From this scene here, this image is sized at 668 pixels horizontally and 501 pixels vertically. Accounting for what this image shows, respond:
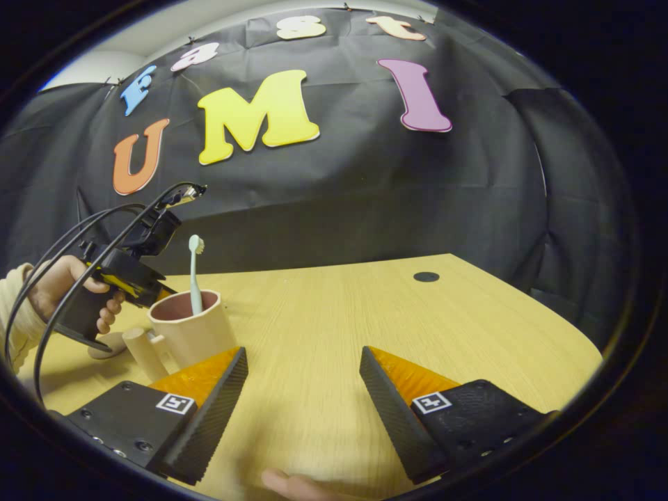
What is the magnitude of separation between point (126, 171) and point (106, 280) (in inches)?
28.22

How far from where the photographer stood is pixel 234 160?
0.536 meters

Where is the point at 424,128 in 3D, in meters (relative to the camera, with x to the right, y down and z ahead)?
(0.263, -0.385, 0.517)

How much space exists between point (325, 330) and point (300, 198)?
39.3cm

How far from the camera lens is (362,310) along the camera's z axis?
324 mm

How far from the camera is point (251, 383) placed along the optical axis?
0.574 ft

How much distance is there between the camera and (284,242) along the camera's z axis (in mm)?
582

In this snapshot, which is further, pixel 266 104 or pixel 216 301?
pixel 266 104

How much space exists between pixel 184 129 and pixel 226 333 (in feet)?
2.370

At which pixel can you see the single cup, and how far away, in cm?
[188, 327], 15.9 cm

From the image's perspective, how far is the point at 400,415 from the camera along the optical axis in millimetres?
69

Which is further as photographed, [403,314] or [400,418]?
[403,314]

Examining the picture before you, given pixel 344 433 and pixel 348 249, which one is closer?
pixel 344 433

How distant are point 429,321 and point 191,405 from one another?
0.286 metres

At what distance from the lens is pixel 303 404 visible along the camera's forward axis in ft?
0.495

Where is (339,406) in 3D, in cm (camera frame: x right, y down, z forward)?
(1.1, 14.5, 14.9)

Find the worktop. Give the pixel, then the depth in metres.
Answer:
(342, 327), 0.280 metres

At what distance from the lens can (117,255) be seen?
6.42 inches

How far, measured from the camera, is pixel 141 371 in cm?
16.3
